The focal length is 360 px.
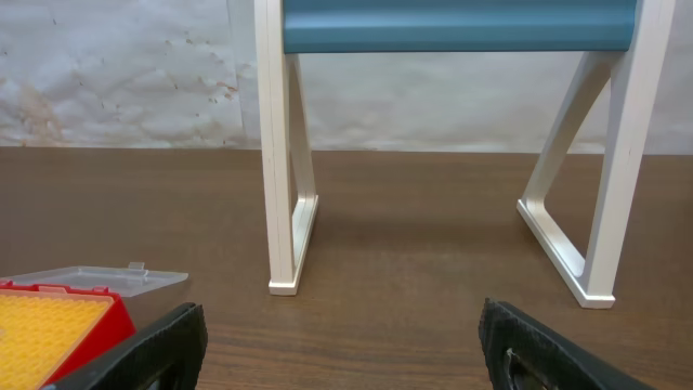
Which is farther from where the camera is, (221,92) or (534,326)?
(221,92)

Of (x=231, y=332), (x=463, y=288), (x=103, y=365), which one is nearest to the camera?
(x=103, y=365)

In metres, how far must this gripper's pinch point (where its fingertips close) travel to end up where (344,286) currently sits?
0.258

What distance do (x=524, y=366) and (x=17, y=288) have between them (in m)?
0.352

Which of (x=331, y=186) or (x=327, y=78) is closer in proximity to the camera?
(x=331, y=186)

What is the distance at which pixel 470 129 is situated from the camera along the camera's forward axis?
0.611m

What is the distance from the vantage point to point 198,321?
0.092 meters

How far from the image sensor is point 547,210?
46.0cm

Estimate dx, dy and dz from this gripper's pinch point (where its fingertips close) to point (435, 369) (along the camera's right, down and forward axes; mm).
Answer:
(70, 102, 173)

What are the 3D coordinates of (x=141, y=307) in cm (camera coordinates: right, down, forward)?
(-19.1, 10.4, 33.3)

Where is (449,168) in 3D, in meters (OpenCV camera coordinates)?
(0.170, -0.046, 0.572)

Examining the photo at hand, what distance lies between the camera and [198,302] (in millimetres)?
337

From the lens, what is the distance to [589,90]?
31.8 cm

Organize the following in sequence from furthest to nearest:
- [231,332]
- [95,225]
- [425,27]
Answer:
[95,225] > [231,332] > [425,27]

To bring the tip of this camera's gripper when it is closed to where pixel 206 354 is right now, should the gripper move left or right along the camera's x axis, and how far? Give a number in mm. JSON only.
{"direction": "left", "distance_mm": 113}

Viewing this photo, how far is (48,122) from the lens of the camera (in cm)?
66.2

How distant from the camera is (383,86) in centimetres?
58.9

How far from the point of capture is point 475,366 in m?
0.273

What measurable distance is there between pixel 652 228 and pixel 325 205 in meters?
0.399

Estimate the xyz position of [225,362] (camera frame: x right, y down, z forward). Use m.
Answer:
(-0.095, 0.132, 0.282)

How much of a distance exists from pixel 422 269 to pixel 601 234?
159mm

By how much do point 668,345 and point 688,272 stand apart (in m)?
0.118

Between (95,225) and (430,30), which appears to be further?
(95,225)

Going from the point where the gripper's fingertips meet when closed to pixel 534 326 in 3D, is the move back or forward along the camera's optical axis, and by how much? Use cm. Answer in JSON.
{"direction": "back", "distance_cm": 2.1}

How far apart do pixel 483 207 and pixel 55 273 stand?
489mm

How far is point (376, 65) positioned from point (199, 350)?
55.2 centimetres

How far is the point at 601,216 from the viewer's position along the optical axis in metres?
0.291
